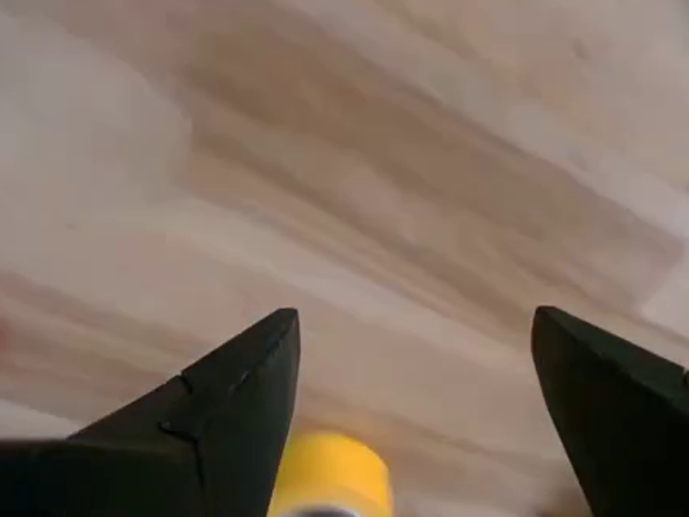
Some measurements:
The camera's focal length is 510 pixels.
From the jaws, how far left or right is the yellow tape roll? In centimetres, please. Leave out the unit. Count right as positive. -2.7
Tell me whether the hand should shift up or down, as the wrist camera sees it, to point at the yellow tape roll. down
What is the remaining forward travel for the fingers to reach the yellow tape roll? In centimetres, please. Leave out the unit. 5.1
